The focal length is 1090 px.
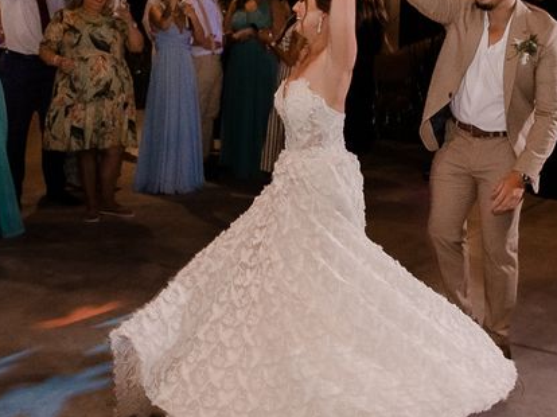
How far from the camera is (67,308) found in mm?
5085

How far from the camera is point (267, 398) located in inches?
132

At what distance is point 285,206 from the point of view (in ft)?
11.7

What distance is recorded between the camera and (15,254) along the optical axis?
19.7 ft

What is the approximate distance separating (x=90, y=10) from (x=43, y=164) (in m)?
1.24

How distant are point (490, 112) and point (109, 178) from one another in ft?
11.1

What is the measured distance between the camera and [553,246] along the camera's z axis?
21.1 feet

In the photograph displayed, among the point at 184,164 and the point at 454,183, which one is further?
the point at 184,164

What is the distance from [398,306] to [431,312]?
6.9 inches

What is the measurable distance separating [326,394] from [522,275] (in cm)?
278

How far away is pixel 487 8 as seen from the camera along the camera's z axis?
410 centimetres

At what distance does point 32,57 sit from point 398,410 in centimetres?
449

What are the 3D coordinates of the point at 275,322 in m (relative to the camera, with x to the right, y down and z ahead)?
(-0.01, 0.36, 3.46)

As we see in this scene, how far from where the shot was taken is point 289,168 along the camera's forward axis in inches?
142

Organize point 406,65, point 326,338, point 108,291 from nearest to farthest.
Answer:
point 326,338
point 108,291
point 406,65

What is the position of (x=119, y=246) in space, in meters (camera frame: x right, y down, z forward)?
(-0.91, 0.22, 6.23)

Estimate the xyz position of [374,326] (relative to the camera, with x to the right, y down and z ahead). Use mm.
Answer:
(306, 374, 3483)

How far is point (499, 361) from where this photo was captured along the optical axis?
3.81m

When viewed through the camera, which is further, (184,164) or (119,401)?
(184,164)

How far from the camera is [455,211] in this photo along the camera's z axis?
4.33 metres

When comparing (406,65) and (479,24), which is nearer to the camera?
(479,24)

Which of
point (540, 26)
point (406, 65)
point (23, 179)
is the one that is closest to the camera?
point (540, 26)

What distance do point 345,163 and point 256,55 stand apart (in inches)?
189
